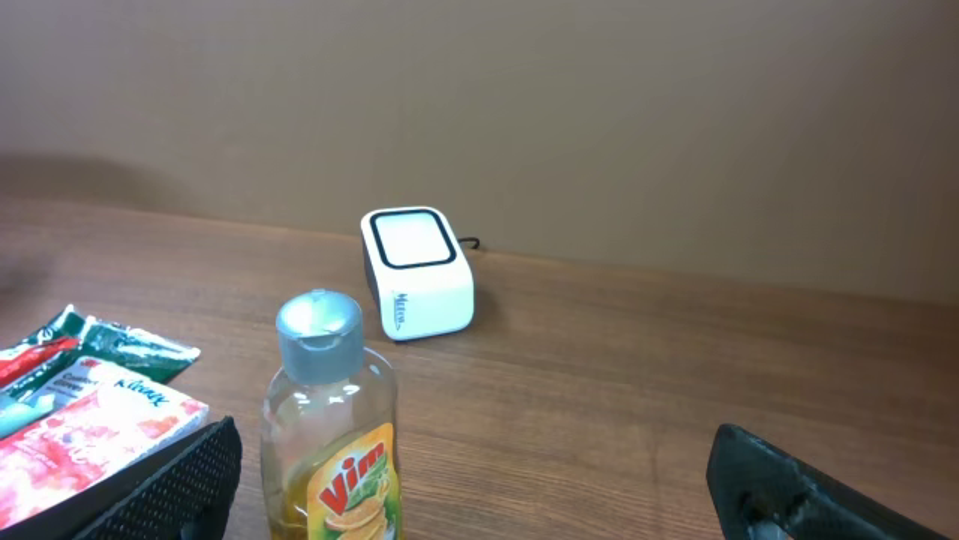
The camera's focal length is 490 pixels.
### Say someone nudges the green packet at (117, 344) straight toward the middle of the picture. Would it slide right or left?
right

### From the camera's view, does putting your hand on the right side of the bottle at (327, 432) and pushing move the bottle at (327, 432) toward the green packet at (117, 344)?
yes

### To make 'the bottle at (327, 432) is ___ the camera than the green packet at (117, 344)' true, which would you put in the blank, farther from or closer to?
closer to

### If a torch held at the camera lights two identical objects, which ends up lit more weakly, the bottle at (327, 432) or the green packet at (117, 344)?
the green packet

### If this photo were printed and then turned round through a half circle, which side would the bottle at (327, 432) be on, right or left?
right

